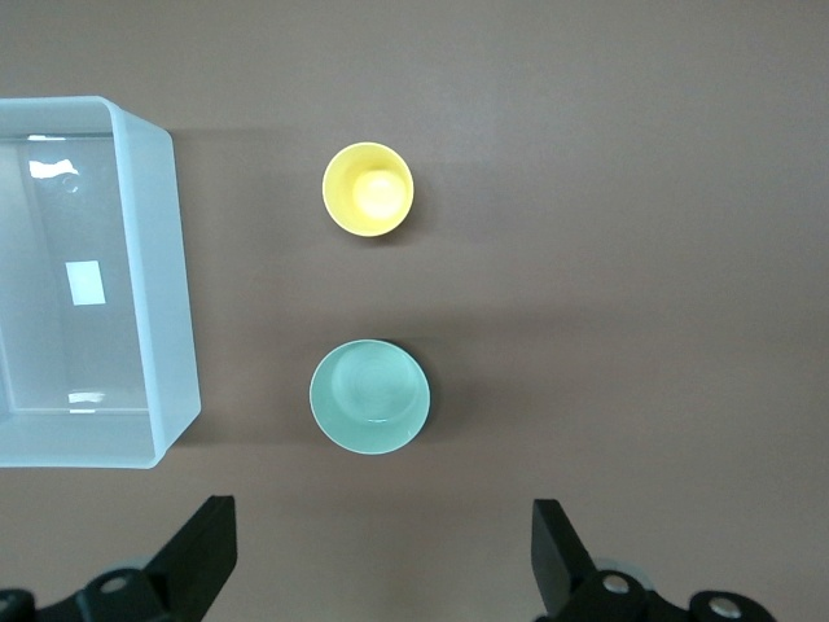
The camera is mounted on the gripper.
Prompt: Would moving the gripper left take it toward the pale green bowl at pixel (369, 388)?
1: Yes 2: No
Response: 1

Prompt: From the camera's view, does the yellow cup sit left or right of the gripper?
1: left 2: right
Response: 1

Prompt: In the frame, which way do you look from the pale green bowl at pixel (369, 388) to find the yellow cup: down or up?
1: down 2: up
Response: 2

